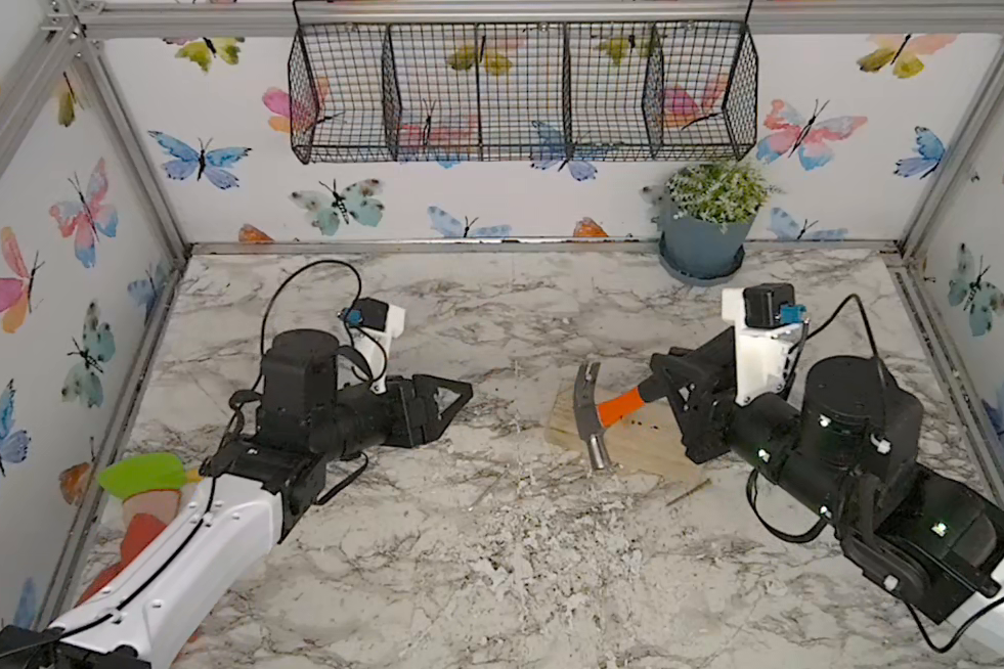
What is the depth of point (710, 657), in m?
0.845
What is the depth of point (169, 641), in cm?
47.2
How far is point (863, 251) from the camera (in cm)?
122.6
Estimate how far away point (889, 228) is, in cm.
124.7
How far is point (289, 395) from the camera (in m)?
0.644
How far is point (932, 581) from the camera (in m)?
0.491
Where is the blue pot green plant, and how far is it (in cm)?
(704, 211), 109.9 cm
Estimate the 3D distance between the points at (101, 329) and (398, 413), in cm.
58.4
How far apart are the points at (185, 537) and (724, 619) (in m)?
0.603
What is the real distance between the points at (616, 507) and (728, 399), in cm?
40.6
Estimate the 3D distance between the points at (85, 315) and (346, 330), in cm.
51.4
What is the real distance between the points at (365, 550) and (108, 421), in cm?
44.6
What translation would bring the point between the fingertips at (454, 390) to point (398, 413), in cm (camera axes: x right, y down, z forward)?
-4.7, 1.4, -9.4
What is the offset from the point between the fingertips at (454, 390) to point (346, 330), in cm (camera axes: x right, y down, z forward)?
-9.7, -6.5, -9.3
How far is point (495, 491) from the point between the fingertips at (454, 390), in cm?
20.3
